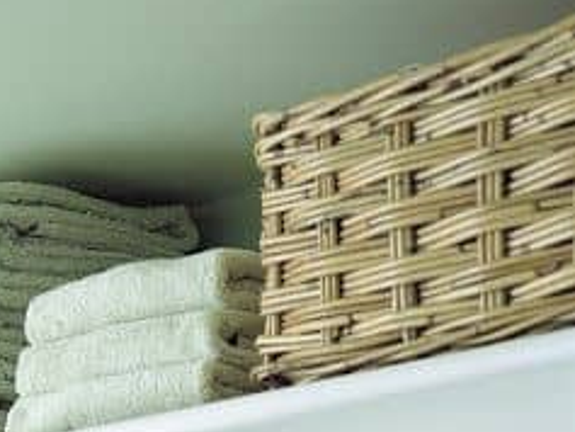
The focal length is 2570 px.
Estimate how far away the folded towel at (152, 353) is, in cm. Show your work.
Endpoints: (16, 365), (257, 336)
True size ~ 17.5 cm
Size in pixels = sqrt((257 - 16)**2 + (365 - 336)**2) = 243 px
Distance = focal length * true size / size in pixels = 2570 * 17.5 / 243 = 185.1 cm
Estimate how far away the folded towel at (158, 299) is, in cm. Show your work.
Endpoints: (25, 314), (262, 279)
True size ~ 17.4 cm
Size in pixels = sqrt((262 - 25)**2 + (314 - 279)**2) = 240 px
Distance = focal length * true size / size in pixels = 2570 * 17.4 / 240 = 186.3 cm
